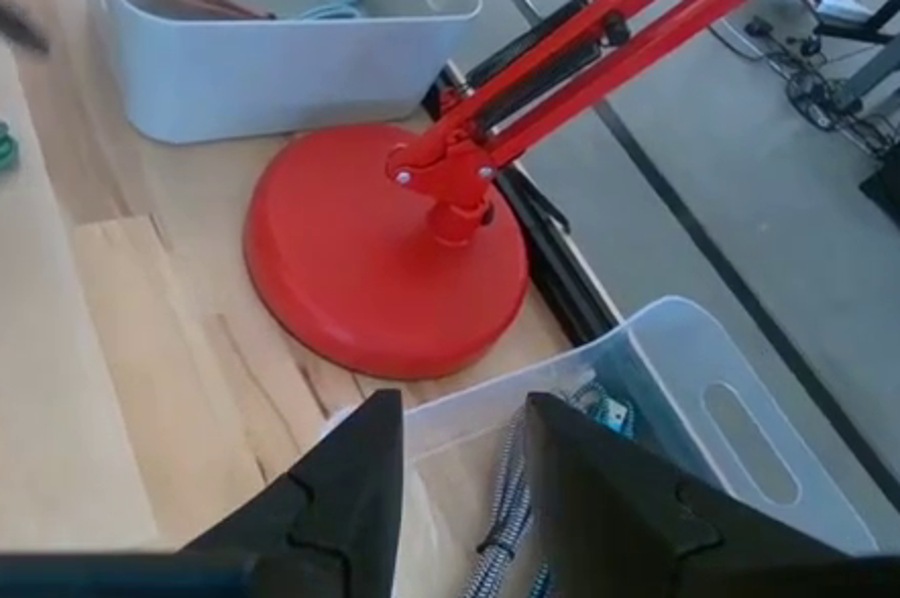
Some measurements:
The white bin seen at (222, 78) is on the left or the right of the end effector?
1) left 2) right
1) left

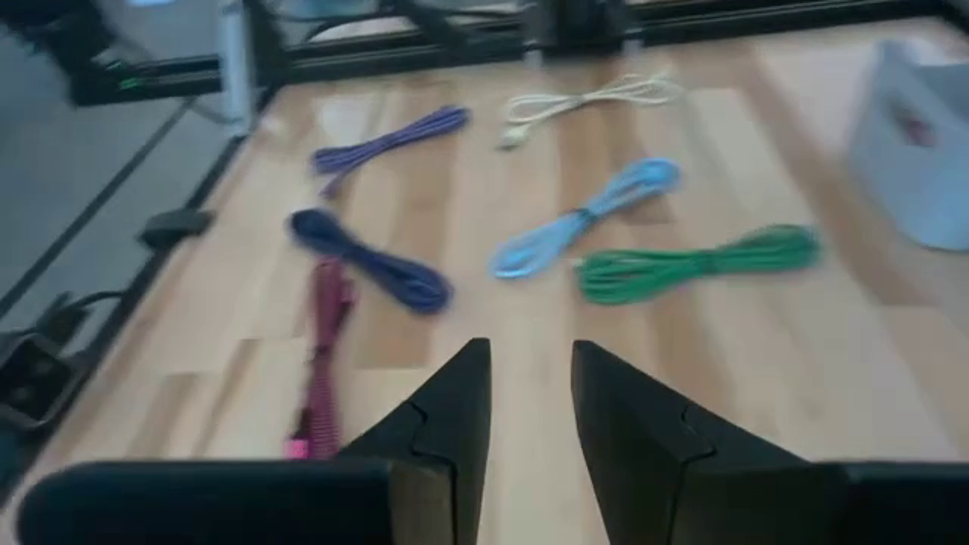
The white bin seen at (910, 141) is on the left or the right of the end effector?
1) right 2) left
1) right

